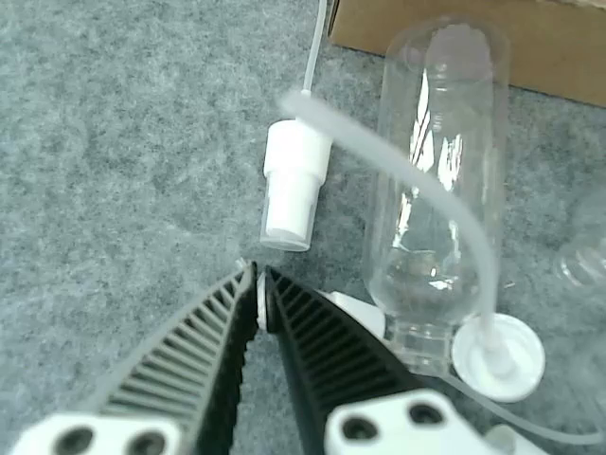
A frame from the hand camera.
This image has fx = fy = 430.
Between the spot at (472, 313) and the spot at (179, 323), the object deeper in the scene is the spot at (472, 313).
Of the spot at (175, 385) and the spot at (532, 180), the one sitting further away is the spot at (532, 180).
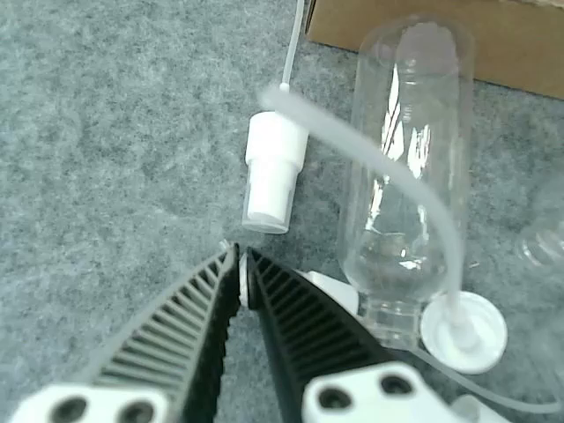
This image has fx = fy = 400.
Between the spot at (149, 94) and the spot at (414, 355), the object deeper in the scene is the spot at (149, 94).
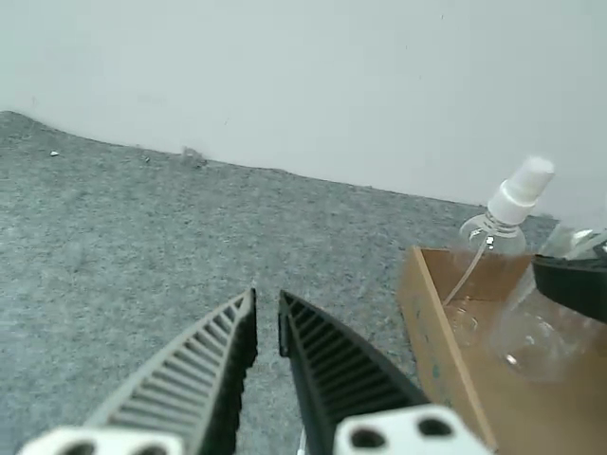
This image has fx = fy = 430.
Between the spot at (354, 29) and the spot at (199, 126), the object deeper in the scene is the spot at (199, 126).
